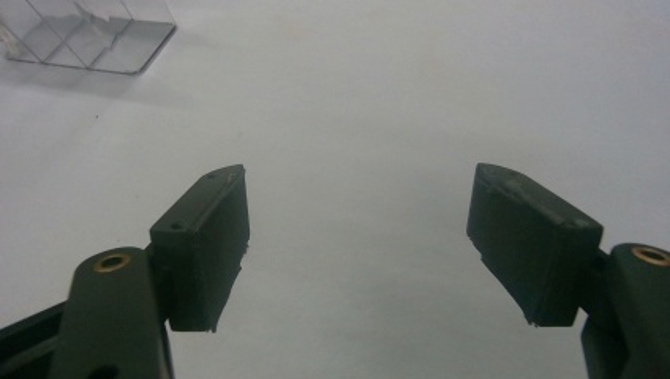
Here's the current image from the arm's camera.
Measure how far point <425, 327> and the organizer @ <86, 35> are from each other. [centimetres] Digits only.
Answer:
25.5
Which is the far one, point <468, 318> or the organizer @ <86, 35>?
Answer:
organizer @ <86, 35>
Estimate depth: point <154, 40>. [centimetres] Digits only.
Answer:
24.8
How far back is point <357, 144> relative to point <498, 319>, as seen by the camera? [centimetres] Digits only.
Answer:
5.2
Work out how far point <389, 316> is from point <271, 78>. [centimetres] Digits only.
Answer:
16.1
